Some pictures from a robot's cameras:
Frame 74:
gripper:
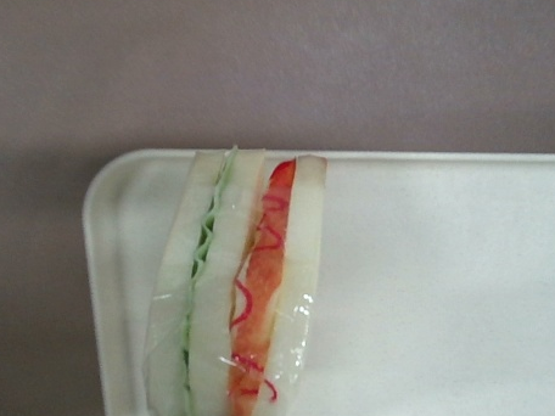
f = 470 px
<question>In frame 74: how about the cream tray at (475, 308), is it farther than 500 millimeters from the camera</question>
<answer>no</answer>
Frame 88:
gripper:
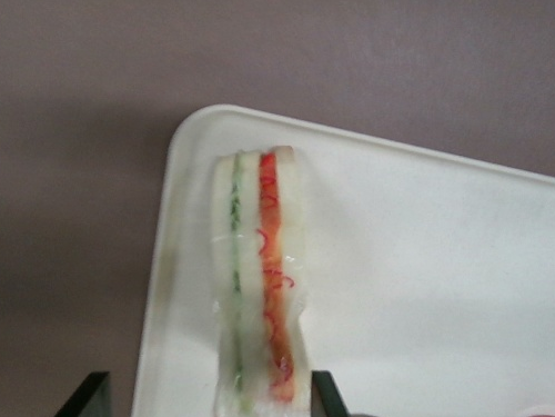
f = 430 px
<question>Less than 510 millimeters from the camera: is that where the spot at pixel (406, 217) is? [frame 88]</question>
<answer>yes</answer>
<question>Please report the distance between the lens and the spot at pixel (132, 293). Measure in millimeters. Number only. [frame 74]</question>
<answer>242</answer>
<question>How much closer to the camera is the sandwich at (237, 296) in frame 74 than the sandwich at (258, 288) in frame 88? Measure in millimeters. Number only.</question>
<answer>92</answer>
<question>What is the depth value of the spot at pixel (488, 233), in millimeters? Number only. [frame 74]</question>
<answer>241</answer>
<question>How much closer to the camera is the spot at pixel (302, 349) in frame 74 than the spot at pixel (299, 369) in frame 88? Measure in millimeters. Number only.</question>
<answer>80</answer>
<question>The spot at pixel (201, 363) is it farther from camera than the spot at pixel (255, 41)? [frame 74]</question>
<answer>no</answer>
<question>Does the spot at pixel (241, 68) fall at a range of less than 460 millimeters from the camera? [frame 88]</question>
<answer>yes</answer>
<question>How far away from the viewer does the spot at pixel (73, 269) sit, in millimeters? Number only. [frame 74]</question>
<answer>242</answer>
